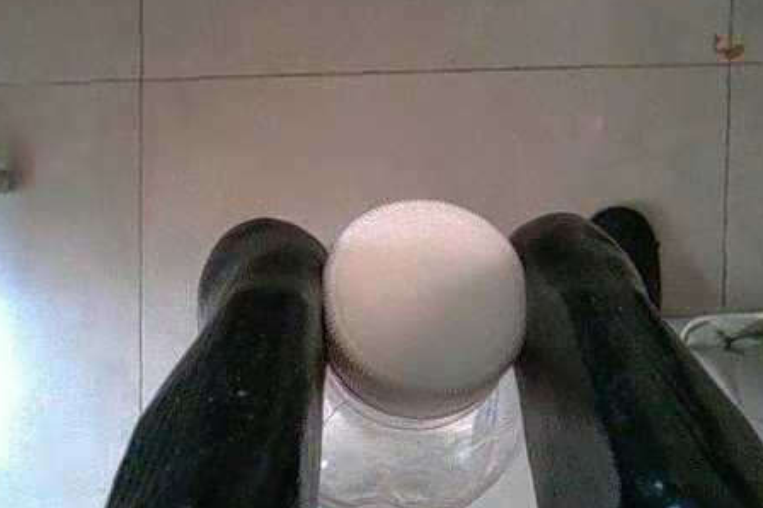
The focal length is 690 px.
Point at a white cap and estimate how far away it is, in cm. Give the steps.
Pixel: (424, 283)
Edges: (424, 202), (424, 416)
Size in the image = 416 - 202 = 214 px
True size ≈ 2.8 cm
Depth = focal length × true size / size in the image = 690 × 2.8 / 214 = 9.0 cm
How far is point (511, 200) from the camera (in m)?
0.634
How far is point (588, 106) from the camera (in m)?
0.618
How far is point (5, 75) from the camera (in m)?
0.744
